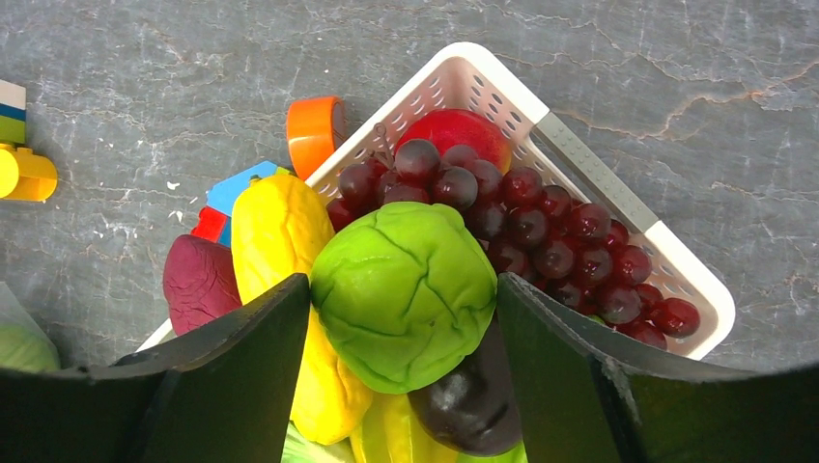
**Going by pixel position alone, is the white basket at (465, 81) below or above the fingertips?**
The white basket at (465, 81) appears above the fingertips in the photo.

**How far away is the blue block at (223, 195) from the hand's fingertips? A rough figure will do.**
It's 20 centimeters.

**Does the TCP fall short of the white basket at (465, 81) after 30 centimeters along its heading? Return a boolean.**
False

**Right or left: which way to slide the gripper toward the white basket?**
For the white basket, it's right.

